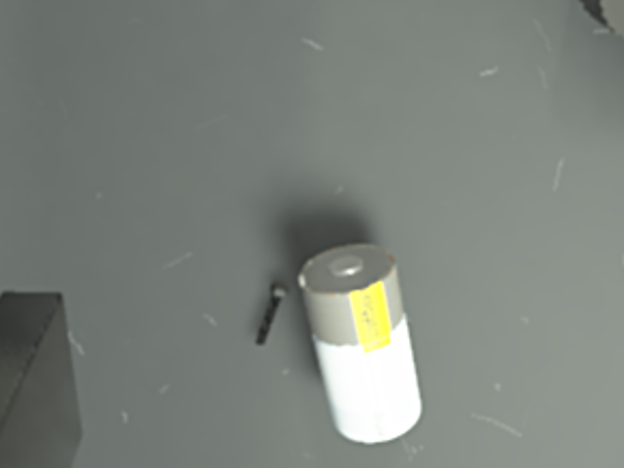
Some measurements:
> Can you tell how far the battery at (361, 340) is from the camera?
22.2cm
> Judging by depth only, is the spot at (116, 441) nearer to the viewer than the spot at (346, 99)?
no
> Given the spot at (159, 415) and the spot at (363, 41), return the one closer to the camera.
the spot at (363, 41)
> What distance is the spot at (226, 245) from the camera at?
23.7cm
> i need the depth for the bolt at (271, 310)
24.3cm
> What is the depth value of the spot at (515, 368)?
26.0cm
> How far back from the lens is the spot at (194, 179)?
22.8cm
